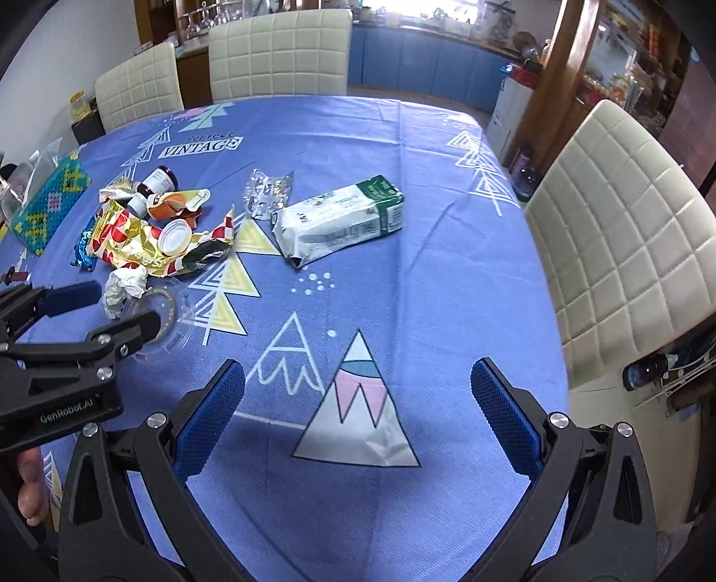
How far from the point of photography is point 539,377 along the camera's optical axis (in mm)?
198

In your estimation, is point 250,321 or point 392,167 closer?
point 250,321

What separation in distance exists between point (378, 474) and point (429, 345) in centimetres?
10.7

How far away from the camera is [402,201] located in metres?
0.238

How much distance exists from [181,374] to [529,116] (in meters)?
2.102

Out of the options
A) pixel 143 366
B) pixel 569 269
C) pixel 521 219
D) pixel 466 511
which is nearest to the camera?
pixel 466 511

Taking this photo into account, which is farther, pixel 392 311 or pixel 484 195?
pixel 484 195

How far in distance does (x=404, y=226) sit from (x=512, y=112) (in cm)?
189.3

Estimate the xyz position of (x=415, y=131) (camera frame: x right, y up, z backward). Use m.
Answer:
(0.095, 0.254, -0.389)

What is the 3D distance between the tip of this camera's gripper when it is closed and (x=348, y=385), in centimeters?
7.3

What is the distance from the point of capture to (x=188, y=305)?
0.713 feet

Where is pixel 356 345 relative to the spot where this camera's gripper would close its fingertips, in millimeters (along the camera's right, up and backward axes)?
(-2, -8, -80)

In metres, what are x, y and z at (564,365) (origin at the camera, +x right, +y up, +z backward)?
(0.207, -0.077, -0.209)

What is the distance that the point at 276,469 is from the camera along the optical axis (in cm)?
15.7

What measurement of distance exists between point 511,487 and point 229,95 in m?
0.946

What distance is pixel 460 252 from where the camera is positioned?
262 mm

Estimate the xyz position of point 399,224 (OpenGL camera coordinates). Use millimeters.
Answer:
(41, 61, -259)

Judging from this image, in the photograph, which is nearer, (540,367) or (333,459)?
(333,459)

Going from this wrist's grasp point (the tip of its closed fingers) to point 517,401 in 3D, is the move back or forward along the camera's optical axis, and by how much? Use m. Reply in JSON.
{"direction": "back", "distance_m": 0.053}

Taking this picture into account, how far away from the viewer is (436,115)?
435mm

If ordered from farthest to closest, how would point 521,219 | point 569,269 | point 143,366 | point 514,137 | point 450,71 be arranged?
point 450,71 → point 514,137 → point 569,269 → point 521,219 → point 143,366

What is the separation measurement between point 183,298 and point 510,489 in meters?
0.327

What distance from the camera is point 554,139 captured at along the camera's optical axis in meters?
1.166

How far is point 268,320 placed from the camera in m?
0.217

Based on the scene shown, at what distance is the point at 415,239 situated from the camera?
0.872 ft

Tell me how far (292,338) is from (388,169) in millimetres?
238

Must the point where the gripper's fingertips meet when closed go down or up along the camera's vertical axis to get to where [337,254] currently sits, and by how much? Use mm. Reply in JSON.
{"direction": "up", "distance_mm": 67}
